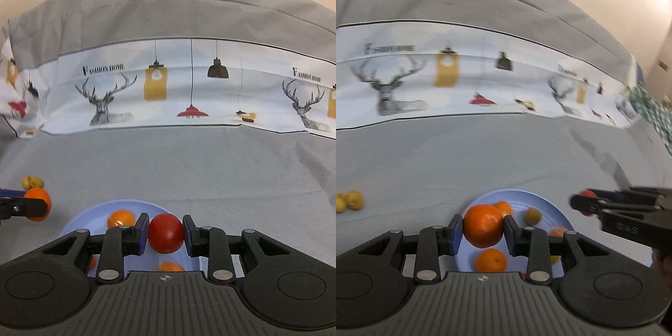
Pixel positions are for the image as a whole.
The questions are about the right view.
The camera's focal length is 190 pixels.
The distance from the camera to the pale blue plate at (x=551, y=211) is 318 mm.
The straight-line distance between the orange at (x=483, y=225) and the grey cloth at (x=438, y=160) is 221 mm.
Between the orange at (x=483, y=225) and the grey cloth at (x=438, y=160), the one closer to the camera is the orange.
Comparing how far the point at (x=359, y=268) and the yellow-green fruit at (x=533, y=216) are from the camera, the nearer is the point at (x=359, y=268).
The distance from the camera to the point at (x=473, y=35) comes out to 433 mm.
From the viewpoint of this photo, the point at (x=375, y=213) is 218 mm away.
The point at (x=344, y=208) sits 191 mm from the camera.
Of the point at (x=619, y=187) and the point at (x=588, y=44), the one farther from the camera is the point at (x=588, y=44).
